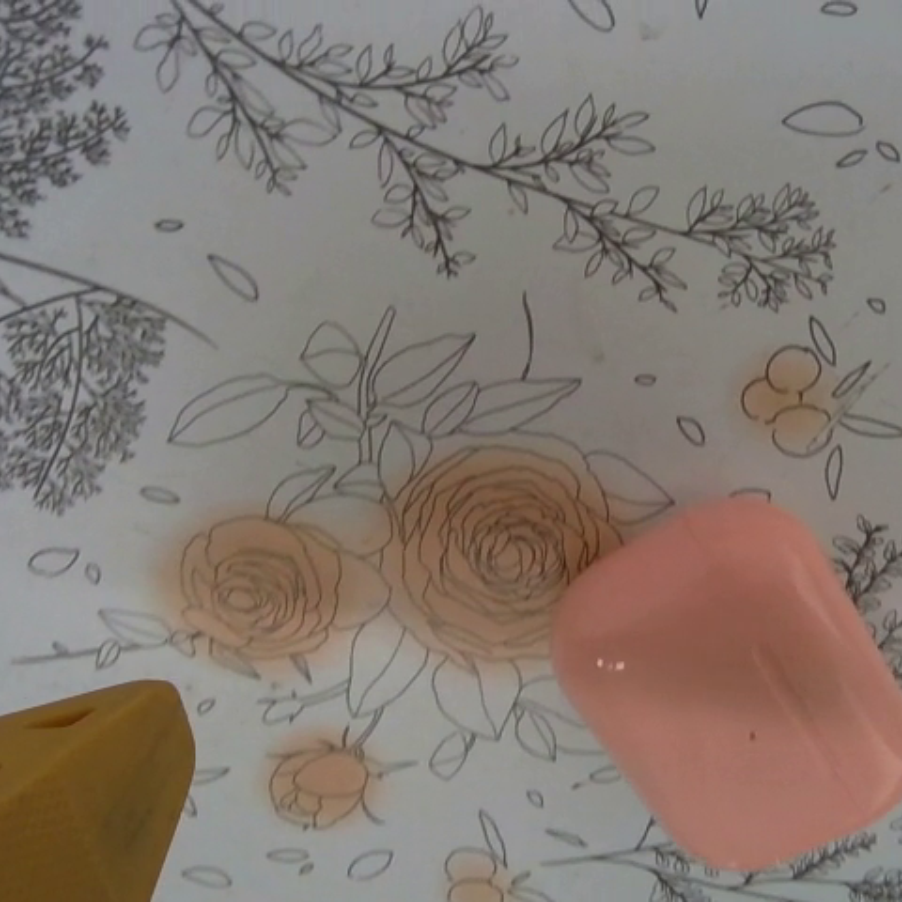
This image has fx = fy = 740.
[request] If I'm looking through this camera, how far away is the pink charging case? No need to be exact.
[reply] ~10 centimetres.
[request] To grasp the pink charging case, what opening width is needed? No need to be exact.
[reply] ~4 centimetres.
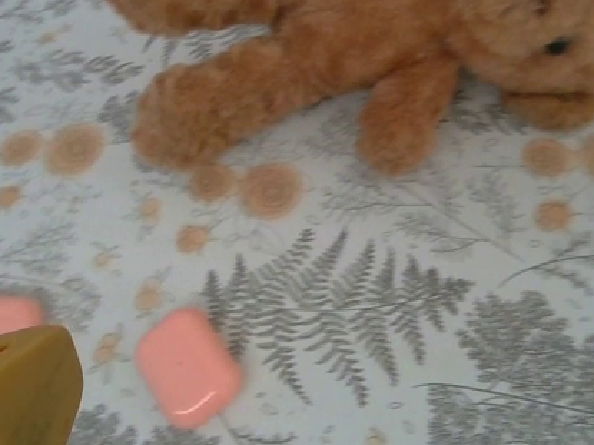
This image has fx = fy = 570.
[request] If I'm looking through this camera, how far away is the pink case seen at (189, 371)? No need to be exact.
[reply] ~30 centimetres.
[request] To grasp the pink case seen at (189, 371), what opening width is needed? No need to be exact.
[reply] ~4 centimetres.
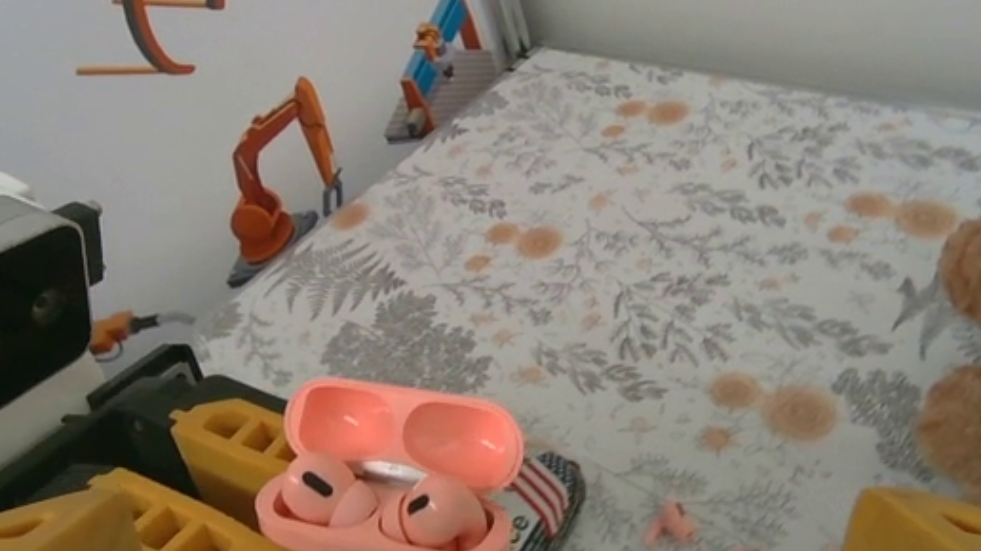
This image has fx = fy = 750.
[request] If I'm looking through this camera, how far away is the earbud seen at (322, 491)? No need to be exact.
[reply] ~17 centimetres.
